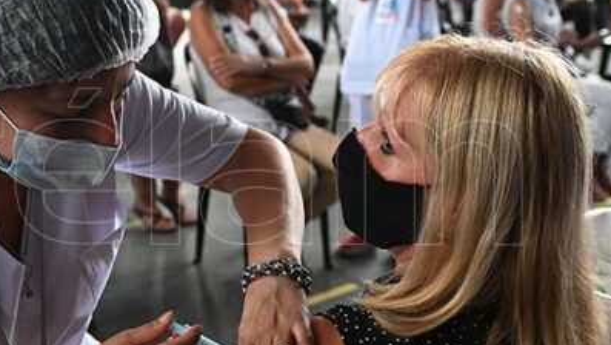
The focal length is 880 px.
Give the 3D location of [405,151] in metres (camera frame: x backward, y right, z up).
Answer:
(-1.03, 0.11, 0.02)

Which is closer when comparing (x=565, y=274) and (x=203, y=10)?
(x=565, y=274)

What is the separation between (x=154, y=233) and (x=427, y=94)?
2.98 metres

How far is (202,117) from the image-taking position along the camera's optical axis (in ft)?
4.50

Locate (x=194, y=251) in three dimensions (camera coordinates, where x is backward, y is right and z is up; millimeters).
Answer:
(-3619, -459, -327)

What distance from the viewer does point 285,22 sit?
3.69m

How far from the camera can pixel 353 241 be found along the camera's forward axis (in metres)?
3.64

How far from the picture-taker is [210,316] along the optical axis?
3.02m

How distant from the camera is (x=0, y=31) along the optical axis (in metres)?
0.89

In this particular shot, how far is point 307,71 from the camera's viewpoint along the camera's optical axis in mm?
3603

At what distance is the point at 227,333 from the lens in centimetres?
288

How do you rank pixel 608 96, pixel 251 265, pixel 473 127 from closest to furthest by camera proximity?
1. pixel 473 127
2. pixel 251 265
3. pixel 608 96

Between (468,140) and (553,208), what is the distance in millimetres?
126

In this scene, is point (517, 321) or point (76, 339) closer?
point (517, 321)

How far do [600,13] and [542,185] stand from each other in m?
6.38

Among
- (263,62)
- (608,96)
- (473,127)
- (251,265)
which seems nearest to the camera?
(473,127)

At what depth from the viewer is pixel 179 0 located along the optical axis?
5.76 m

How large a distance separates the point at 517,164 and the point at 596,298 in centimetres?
27

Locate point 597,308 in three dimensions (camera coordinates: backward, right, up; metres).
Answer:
(-1.09, 0.35, -0.16)

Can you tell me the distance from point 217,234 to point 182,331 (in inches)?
113

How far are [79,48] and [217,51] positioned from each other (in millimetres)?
2505

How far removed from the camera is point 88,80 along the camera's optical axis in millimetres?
981
